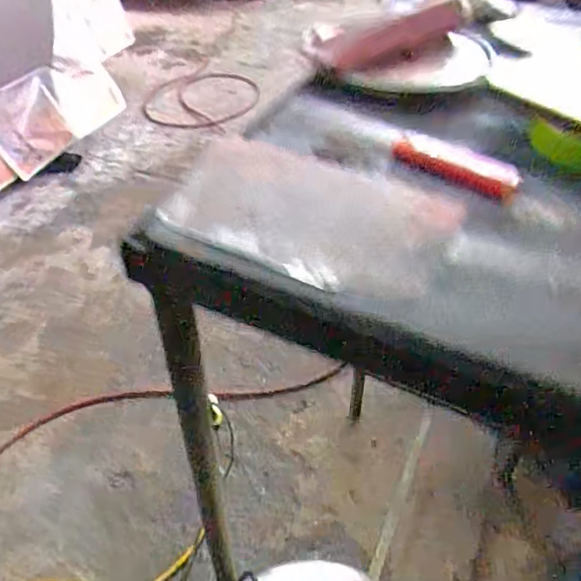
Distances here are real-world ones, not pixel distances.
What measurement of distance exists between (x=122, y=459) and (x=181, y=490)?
16.9 cm

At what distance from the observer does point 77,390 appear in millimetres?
1378

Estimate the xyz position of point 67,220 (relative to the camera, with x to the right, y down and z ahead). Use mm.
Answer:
(-802, -251, 1878)

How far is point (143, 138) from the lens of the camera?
231.9cm

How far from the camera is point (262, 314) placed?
10.72 inches

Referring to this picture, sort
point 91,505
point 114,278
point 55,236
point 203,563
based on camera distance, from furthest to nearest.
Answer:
1. point 55,236
2. point 114,278
3. point 91,505
4. point 203,563

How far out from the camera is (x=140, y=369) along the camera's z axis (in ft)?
4.567

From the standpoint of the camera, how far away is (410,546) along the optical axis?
1.072 m

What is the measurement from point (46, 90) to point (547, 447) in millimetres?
2072

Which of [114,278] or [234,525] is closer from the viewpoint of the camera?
[234,525]

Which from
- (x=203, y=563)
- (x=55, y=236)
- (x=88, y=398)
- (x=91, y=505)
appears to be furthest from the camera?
(x=55, y=236)

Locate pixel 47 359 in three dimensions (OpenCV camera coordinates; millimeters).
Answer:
(-682, 194, 1464)

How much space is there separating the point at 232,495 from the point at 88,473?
0.337 m

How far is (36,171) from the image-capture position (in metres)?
2.027

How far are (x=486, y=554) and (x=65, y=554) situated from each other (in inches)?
33.40

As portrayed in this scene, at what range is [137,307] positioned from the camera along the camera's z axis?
63.25 inches

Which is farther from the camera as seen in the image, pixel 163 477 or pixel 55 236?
pixel 55 236

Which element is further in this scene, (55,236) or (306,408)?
(55,236)

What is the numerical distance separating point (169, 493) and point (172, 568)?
15.1 centimetres

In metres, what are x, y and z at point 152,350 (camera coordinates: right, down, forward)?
(-0.382, 0.166, 1.447)

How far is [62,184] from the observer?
213.2cm

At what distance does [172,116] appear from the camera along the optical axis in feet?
8.172

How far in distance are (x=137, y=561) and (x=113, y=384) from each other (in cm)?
46.3
